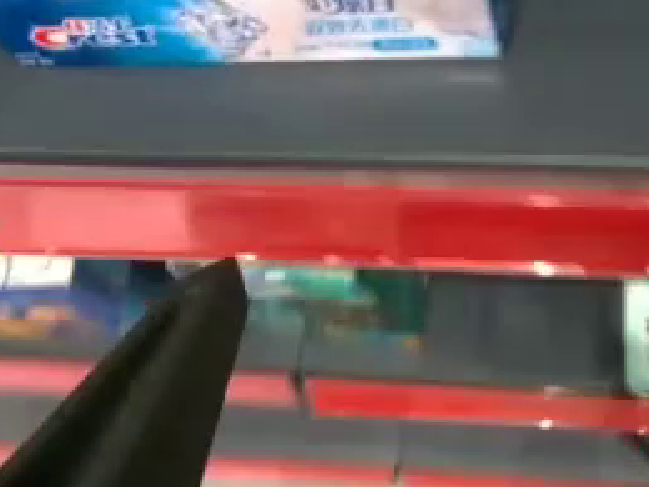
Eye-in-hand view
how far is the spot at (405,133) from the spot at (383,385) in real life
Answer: 15.7 in
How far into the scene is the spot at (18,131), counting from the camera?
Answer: 14.1 in
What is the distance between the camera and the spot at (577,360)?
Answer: 25.0 in
